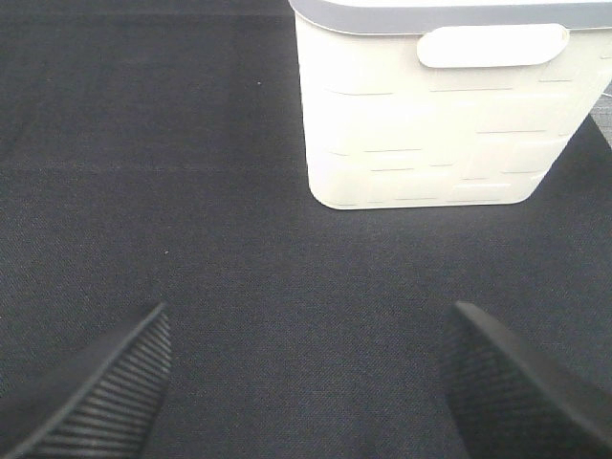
What is the direct line distance between pixel (208, 366) and the white bin at (445, 106)? about 24.2 cm
I'm trying to tell which is farther from the camera, the white bin at (445, 106) or pixel (468, 408). the white bin at (445, 106)
How far does the camera sit from pixel (476, 68)? about 29.3 cm
Estimate how far from the lens pixel (408, 119) is. about 32.8 cm
Which one is closer to the lens, pixel (75, 421) or pixel (208, 366), in this image? pixel (75, 421)
